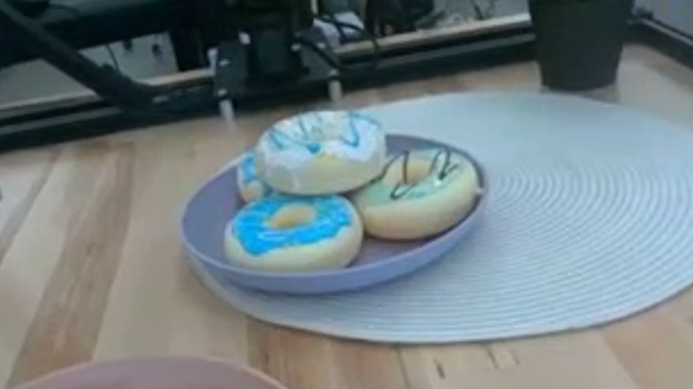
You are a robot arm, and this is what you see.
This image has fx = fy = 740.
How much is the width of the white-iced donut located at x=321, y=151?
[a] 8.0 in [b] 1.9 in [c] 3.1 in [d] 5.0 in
c
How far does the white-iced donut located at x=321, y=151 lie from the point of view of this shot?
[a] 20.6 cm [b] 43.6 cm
b
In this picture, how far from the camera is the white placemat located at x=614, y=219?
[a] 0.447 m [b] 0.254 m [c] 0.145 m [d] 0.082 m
a
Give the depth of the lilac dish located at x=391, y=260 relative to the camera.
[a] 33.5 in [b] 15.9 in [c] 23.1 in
b
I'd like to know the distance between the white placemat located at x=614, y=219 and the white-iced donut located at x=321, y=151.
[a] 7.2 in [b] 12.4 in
a
